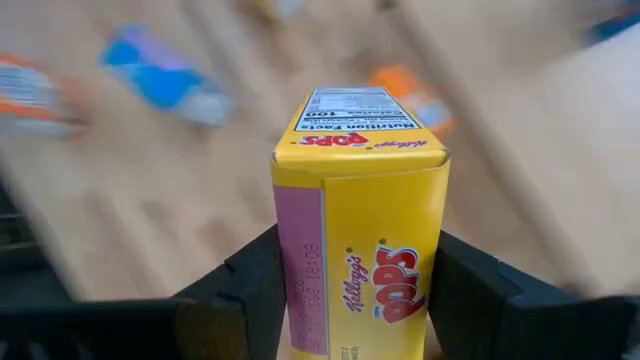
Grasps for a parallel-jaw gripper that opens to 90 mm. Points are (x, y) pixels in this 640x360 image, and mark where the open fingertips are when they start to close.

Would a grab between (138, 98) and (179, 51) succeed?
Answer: Yes

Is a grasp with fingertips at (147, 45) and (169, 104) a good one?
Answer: No

